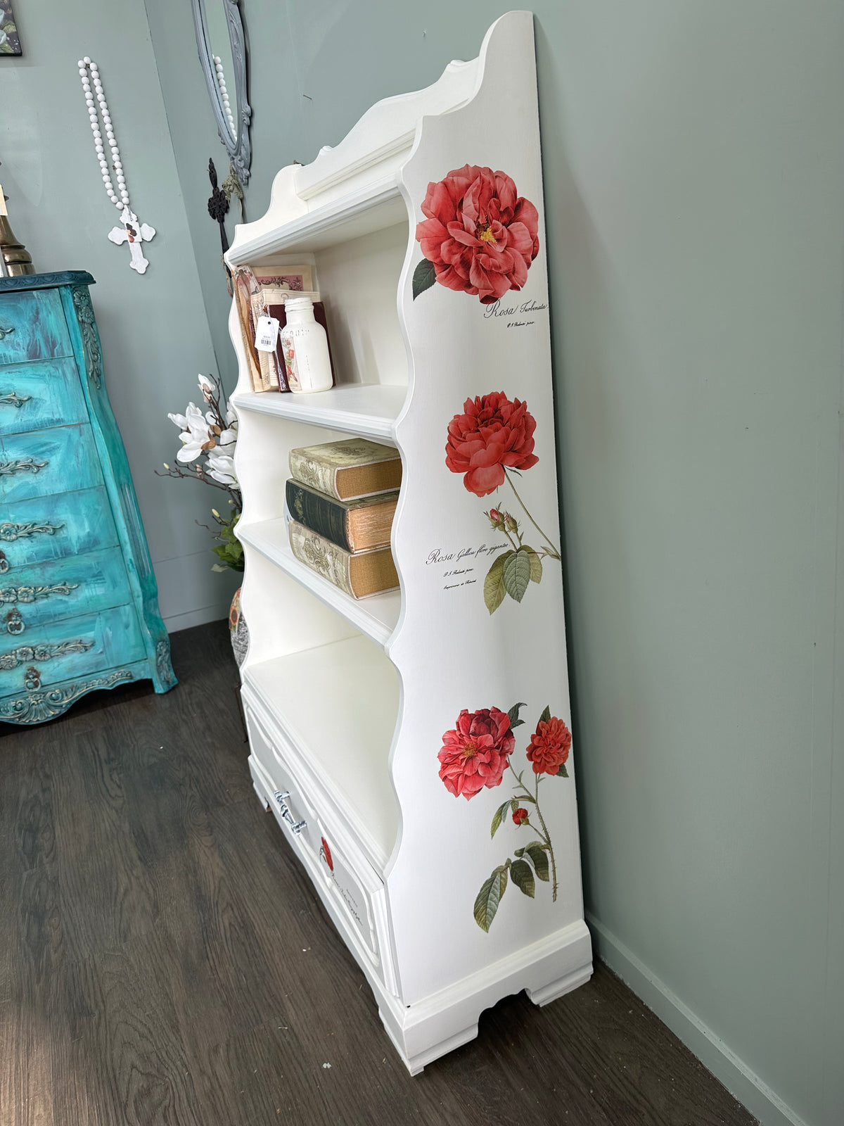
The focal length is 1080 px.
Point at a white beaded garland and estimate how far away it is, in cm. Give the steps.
Pixel: (98, 132)
Edge pixels: (84, 56), (122, 211)
Apparent size = √((122 - 84)² + (211 - 56)²) = 160 px
True size ≈ 43.0 cm
Depth = focal length · true size / apparent size = 1080 · 43.0 / 160 = 290.2 cm
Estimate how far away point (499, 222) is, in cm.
138.8
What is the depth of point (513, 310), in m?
1.426
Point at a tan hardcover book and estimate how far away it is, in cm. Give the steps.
Pixel: (344, 563)
Edge pixels: (290, 540), (397, 585)
Apparent size = √((397 - 290)² + (585 - 540)²) = 116 px
True size ≈ 17.6 cm
Depth = focal length · true size / apparent size = 1080 · 17.6 / 116 = 163.9 cm
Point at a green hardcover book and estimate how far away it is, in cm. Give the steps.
Pixel: (348, 467)
Edge pixels: (290, 465), (401, 470)
Apparent size = √((401 - 290)² + (470 - 465)²) = 111 px
True size ≈ 17.3 cm
Depth = focal length · true size / apparent size = 1080 · 17.3 / 111 = 168.3 cm
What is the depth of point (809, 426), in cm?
119.0
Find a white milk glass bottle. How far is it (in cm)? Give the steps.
Pixel: (305, 348)
Edge pixels: (296, 298), (311, 391)
Apparent size = √((311 - 296)² + (391 - 298)²) = 94 px
True size ≈ 16.2 cm
Depth = focal length · true size / apparent size = 1080 · 16.2 / 94 = 186.1 cm
